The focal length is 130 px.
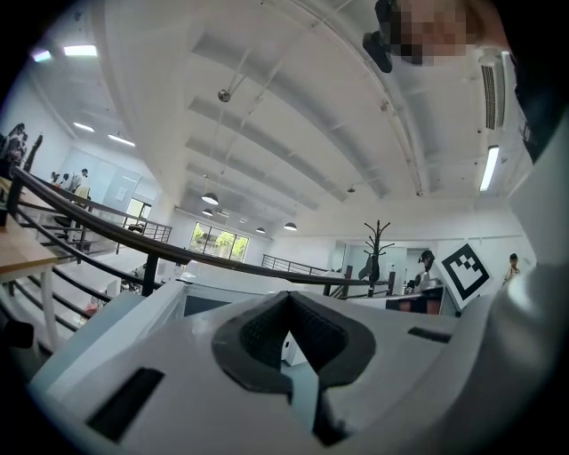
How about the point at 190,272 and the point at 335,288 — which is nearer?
the point at 190,272

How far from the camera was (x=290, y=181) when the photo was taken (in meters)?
4.635

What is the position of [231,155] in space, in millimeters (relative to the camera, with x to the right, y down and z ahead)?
(-1726, -2198, 3826)

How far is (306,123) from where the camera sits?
7.863ft

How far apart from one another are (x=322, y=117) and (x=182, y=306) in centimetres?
320.0

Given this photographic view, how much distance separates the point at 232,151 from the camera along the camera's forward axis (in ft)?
11.887

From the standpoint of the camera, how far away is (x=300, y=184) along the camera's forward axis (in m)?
4.636

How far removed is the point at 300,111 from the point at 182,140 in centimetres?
340.3

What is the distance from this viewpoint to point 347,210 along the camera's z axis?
4.907m

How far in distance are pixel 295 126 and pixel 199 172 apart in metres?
3.854

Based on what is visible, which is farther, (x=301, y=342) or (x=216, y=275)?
(x=216, y=275)

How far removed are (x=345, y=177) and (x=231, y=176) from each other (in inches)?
154.12

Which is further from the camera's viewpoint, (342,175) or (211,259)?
(342,175)

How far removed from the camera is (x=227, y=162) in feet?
12.667

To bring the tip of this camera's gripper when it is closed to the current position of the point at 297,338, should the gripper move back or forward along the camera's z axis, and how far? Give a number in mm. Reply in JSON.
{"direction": "back", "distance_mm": 25}

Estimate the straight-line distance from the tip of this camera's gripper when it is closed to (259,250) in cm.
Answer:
636.0

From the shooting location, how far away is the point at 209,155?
3569 millimetres

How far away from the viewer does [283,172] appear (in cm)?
426.9

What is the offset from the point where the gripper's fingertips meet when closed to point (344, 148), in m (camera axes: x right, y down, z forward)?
(1.340, -1.803, 2.586)

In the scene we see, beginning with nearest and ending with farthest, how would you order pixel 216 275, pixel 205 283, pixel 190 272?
pixel 205 283, pixel 190 272, pixel 216 275

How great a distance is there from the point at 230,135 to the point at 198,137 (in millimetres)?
1114

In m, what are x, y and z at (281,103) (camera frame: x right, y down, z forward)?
(-0.077, -2.127, 1.868)

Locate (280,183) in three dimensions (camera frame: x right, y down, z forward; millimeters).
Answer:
(-197, -1536, 4841)

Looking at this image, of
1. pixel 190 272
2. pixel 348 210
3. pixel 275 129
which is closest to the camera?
pixel 190 272

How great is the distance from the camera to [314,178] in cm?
404.7

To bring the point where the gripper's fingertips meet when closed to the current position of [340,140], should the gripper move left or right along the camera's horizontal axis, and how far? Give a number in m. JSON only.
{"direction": "right", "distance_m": 1.199}

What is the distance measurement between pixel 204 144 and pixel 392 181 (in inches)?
226.09
